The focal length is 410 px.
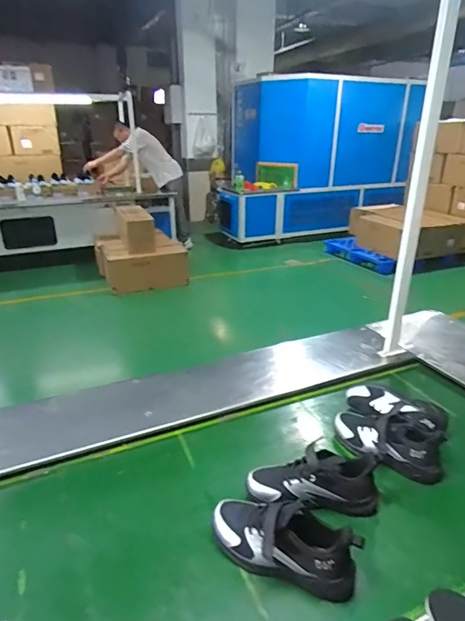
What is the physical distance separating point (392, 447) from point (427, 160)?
2.285ft

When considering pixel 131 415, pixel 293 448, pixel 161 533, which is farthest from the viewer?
pixel 131 415

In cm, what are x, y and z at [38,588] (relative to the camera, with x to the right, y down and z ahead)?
(-30.4, 43.7, 64.5)

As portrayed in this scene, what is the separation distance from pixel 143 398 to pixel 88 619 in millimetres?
510

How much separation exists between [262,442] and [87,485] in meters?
0.379

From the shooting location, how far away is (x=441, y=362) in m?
1.236

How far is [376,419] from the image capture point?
906mm

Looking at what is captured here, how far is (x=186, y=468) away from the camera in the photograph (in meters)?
0.862

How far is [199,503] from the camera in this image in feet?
2.577

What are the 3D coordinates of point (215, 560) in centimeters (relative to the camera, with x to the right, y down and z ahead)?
(-2.9, 41.7, 68.7)

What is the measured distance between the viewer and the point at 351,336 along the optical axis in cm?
136.0

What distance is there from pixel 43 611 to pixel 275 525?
0.373 m

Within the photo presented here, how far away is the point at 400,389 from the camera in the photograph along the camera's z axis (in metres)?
1.133

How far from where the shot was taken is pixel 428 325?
4.279 feet

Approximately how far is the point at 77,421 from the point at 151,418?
0.601 ft

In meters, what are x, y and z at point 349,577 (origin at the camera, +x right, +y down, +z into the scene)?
(0.177, 0.405, 0.623)

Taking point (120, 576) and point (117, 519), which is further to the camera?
point (117, 519)

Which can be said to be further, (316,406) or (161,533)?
(316,406)

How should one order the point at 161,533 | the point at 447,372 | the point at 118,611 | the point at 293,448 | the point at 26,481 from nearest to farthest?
the point at 118,611
the point at 161,533
the point at 26,481
the point at 293,448
the point at 447,372

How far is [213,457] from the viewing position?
0.889m

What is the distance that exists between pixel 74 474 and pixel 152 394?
0.282m

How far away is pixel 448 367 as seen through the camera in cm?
120.6
